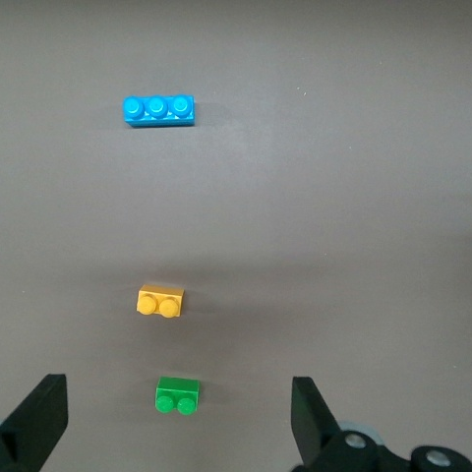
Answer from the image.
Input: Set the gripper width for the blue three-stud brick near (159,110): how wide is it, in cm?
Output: 4.1
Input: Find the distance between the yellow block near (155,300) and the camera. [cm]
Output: 54.3
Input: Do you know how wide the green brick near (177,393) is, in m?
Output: 0.061
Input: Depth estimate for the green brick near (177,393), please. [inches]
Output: 22.3
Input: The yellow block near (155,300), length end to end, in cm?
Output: 6.1
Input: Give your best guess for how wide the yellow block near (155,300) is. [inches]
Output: 1.6
